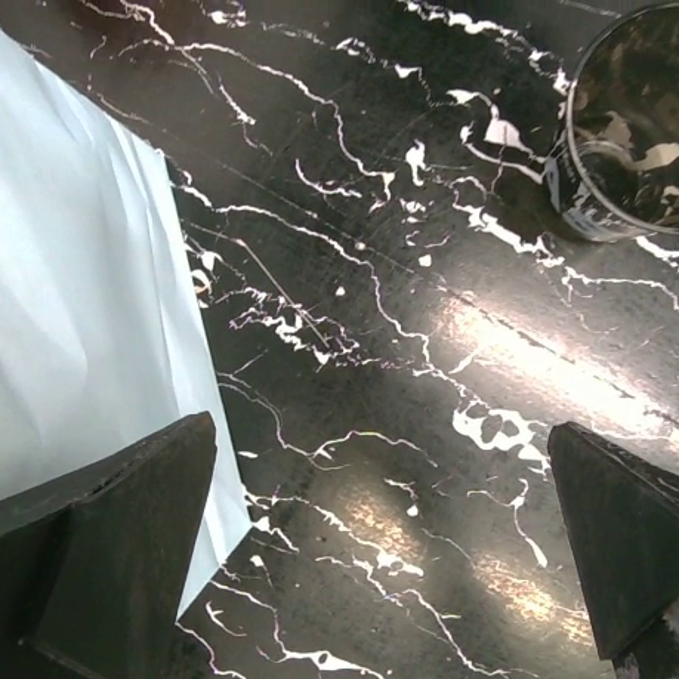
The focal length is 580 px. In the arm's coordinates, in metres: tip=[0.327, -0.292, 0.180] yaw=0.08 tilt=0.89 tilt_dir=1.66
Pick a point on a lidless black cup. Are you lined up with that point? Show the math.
Lidless black cup: pixel (675, 136)
Going straight down, the gripper lands at: (390, 402)
Offset right in the image ≈ 0.141 m
Offset up in the image ≈ 0.136 m
Image right, in the arm's axes = (cos(yaw), sin(yaw)) = (cos(0.08), sin(0.08)) = (0.997, 0.080)
Image up, in the arm's axes = (-sin(yaw), cos(yaw)) = (-0.080, 0.997)
Move = offset right × image right + offset up × image up = 0.141 × (0.997, 0.080) + 0.136 × (-0.080, 0.997) = (0.130, 0.147) m
Target = tip + move = (0.327, -0.292) + (0.130, 0.147) = (0.457, -0.145) m
Distance to move = √(0.130² + 0.147²) = 0.196 m
Lined up (within 0.02 m)? 0.196 ≥ 0.02, so no
